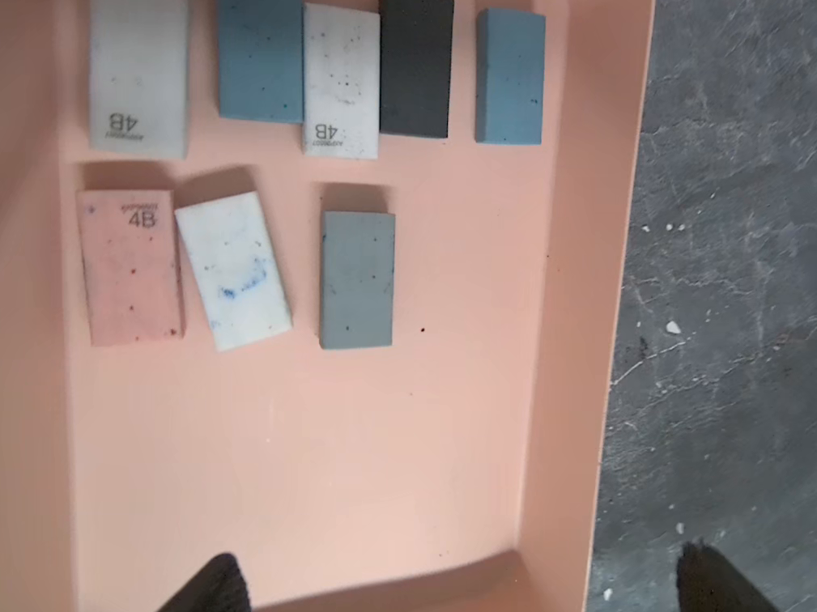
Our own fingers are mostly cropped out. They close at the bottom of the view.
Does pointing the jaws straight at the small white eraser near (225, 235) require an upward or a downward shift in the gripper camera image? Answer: up
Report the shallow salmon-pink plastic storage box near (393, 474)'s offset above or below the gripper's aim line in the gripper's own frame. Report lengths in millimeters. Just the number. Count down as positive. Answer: 72
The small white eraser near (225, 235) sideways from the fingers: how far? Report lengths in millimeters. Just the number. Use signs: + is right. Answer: -75
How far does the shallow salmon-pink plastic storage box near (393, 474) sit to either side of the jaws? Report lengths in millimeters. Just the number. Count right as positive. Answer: -27
